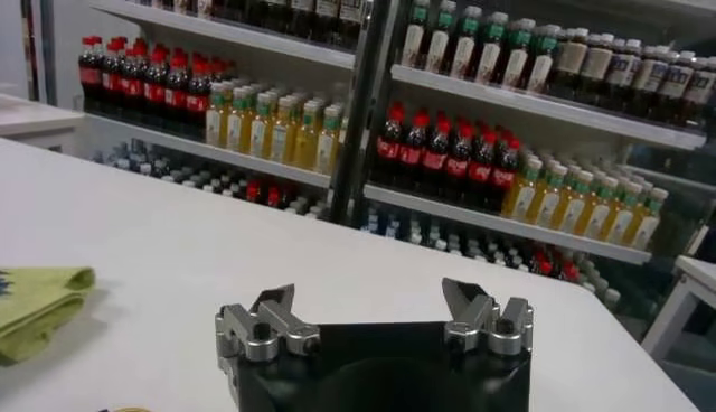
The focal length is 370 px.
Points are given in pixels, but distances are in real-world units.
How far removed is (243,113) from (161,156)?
444 mm

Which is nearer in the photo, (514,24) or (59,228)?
(59,228)

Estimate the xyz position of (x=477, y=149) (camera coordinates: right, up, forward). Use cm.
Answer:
(33.7, 17.8, 108.5)

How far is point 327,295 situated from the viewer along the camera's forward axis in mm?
456

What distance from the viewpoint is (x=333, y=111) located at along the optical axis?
1105mm

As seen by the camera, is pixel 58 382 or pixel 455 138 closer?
pixel 58 382

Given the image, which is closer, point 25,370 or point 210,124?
point 25,370

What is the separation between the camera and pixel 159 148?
4.589ft

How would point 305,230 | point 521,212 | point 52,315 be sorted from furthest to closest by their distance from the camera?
point 521,212
point 305,230
point 52,315

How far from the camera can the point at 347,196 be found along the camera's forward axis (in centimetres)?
106.1

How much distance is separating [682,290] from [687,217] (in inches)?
8.74

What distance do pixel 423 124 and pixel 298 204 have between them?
0.489 metres

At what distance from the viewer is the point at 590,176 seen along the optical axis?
3.467 ft

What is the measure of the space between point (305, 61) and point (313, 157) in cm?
39.0

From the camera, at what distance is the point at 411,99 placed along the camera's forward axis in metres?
1.314

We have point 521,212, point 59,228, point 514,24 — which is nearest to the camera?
point 59,228

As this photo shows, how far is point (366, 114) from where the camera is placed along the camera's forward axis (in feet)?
3.256

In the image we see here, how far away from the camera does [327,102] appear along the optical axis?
1.213m

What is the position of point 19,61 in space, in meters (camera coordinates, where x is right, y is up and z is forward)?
(-1.613, 0.702, 1.737)

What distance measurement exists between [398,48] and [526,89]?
377 mm

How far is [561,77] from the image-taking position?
102.5 cm

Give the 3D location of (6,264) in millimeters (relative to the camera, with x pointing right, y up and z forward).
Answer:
(-366, -56, 379)

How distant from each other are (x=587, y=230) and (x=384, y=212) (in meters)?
0.648
